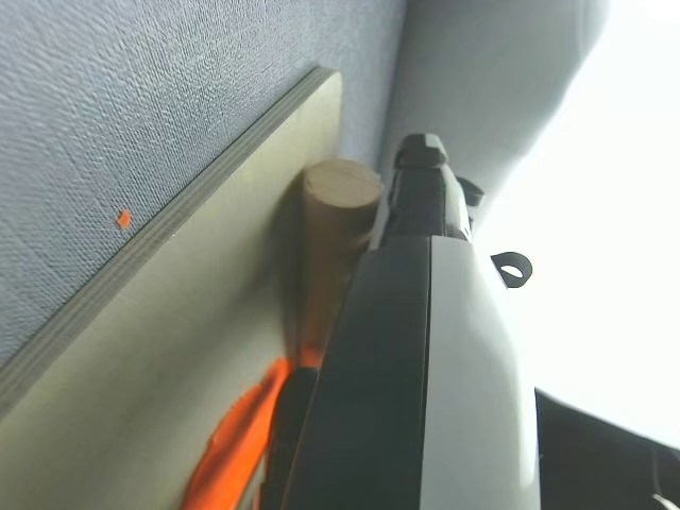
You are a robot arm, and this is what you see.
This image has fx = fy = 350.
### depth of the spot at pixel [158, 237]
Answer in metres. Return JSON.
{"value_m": 0.063}

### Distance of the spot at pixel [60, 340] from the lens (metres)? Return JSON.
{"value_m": 0.052}

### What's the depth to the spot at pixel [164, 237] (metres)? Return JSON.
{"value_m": 0.063}

